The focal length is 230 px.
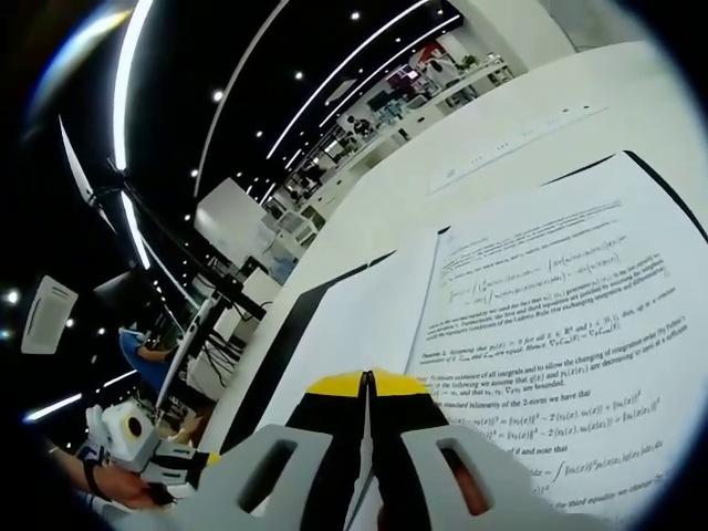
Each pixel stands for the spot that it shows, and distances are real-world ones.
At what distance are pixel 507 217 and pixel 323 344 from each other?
7.98 inches

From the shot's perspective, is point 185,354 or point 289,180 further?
point 289,180

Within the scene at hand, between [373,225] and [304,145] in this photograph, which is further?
[304,145]

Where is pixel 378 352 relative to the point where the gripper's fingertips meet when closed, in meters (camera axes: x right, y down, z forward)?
(0.007, -0.005, 0.032)

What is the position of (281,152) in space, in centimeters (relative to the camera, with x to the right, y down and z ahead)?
(-194.2, -284.9, 486.2)

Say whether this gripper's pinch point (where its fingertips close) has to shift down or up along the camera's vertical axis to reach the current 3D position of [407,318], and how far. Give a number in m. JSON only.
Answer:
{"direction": "up", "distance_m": 0.029}

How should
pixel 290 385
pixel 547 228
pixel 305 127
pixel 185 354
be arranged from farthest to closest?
pixel 305 127 > pixel 185 354 > pixel 290 385 > pixel 547 228

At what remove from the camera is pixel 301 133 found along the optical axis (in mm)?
4899

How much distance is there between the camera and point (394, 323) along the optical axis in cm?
16.7

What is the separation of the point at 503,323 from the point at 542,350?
27mm

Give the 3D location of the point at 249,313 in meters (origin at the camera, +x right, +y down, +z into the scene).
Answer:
(-0.317, 0.119, 0.596)

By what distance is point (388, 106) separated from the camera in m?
4.306

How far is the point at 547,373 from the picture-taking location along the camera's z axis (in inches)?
2.56

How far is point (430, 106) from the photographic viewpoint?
1.623 meters

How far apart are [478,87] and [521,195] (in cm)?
473.3

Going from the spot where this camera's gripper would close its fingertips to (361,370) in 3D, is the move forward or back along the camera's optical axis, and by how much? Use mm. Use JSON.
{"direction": "forward", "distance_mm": 33}

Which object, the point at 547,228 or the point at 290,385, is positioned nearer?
the point at 547,228

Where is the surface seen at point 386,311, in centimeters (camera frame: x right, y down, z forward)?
(1.9, 3.2, 18.5)

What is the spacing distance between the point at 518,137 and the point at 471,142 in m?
0.119

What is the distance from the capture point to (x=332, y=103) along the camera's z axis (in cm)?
480.4

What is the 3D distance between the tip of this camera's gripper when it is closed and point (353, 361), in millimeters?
49

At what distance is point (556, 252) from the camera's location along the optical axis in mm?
94

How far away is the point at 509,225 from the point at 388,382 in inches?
5.03

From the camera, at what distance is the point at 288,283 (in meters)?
0.575

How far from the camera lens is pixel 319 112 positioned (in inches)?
190.01

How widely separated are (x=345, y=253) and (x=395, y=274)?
0.190 m

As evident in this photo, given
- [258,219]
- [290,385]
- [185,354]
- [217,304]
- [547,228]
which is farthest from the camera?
[258,219]
